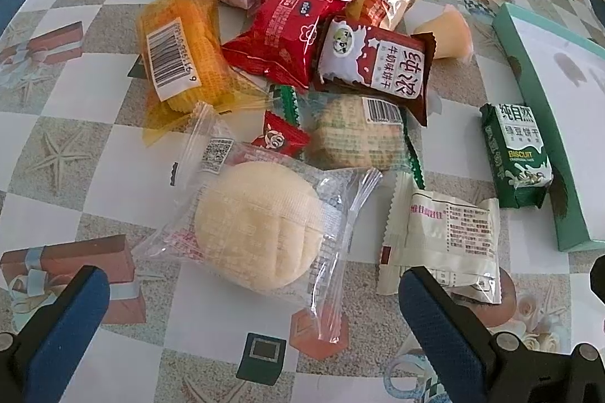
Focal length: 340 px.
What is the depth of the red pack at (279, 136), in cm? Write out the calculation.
Physical size ≈ 2.5 cm
Opposite edges: (263, 129), (304, 147)
Size in pixels = √((304 − 263)² + (147 − 129)²) = 45 px
Depth = focal length × physical size ÷ size in pixels = 340 × 2.5 ÷ 45 = 18.9 cm
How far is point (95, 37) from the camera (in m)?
0.246
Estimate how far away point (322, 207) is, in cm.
15.0
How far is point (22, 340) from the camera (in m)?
0.062
